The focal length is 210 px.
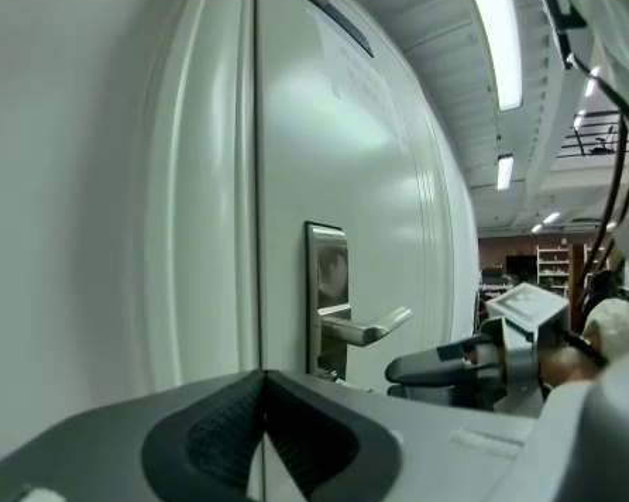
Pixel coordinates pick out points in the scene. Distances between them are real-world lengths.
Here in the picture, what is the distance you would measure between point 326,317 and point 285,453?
0.552 ft

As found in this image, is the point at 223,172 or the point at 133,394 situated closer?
the point at 133,394

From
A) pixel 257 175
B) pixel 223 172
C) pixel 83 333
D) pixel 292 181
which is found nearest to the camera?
pixel 83 333

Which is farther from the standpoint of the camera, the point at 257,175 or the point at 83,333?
the point at 257,175

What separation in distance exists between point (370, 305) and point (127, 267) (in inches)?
13.05

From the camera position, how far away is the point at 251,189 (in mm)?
194

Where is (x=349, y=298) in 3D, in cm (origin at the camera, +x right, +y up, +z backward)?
(5.0, -6.5, -29.9)

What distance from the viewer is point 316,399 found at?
6.8cm

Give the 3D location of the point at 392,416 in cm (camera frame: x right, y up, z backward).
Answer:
(2.8, -5.3, -5.8)

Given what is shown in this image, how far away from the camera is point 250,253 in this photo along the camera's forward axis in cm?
18.7

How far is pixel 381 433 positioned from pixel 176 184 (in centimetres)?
17.0

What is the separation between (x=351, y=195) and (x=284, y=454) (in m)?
0.315

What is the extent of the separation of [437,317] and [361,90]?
736 mm

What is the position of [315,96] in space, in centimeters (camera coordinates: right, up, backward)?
(1.0, 22.9, -28.9)

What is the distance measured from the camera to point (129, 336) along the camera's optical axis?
10.2 centimetres

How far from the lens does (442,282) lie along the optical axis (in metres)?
0.774

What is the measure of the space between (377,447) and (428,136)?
109.7 centimetres

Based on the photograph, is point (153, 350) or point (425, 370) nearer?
point (153, 350)

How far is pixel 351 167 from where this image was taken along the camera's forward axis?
0.335 meters

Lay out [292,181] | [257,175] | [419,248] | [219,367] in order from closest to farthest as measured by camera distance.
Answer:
1. [219,367]
2. [257,175]
3. [292,181]
4. [419,248]

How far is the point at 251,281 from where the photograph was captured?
0.186 metres

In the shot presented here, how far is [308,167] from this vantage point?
257 millimetres

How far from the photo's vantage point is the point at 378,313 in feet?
1.212
